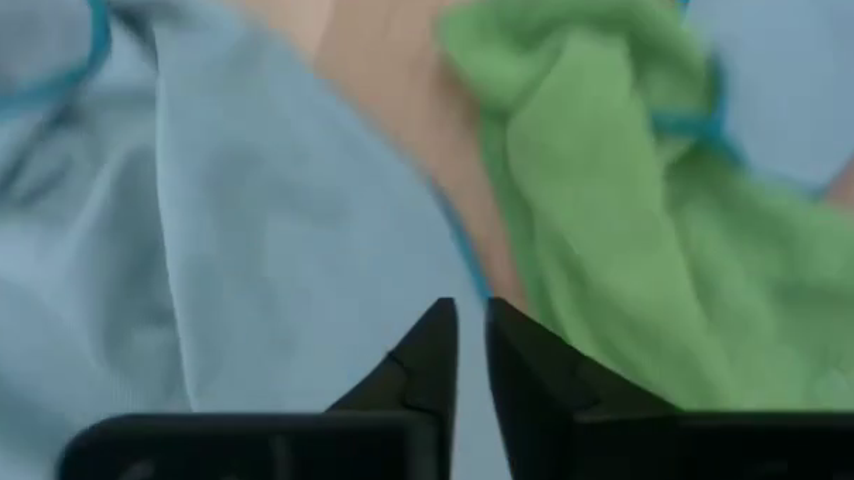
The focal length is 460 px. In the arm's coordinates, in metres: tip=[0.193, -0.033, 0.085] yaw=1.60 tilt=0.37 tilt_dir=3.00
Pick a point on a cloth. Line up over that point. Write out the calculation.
Cloth: at (700, 277)
Where the gripper would land: (438, 285)
Gap right in the picture ≈ 0.104 m
Gap up in the picture ≈ 0.005 m
Picture right, in the arm's axes = (cos(yaw), sin(yaw)) = (cos(1.60), sin(1.60)) = (-0.029, 1.000)
Picture up, in the arm's axes = (-sin(yaw), cos(yaw)) = (-1.000, -0.029)
Move = gap right × picture right + gap up × picture up = 0.104 × (-0.029, 1.000) + 0.005 × (-1.000, -0.029) = (-0.008, 0.104) m
Goal = tip + move = (0.193, -0.033) + (-0.008, 0.104) = (0.185, 0.071) m
Distance to move = √((-0.008)² + 0.104²) = 0.104 m
Already lined up (within 0.02 m)? 0.104 ≥ 0.02, so no
